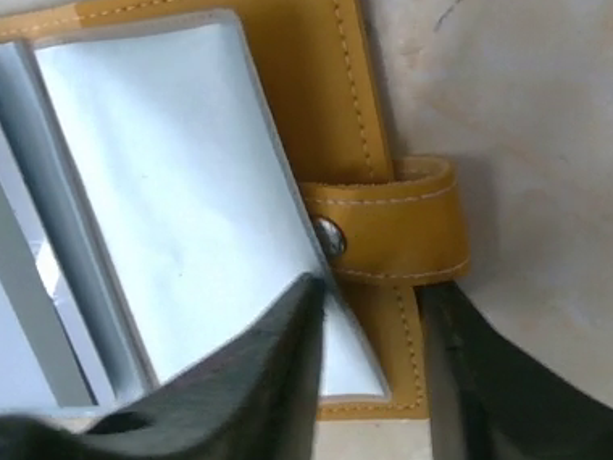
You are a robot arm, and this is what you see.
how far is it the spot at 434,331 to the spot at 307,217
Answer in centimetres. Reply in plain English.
Approximately 3.9 cm.
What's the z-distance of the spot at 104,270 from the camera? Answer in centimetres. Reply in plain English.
It's 17.0 cm away.
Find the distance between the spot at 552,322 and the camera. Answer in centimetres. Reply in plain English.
14.5 cm.
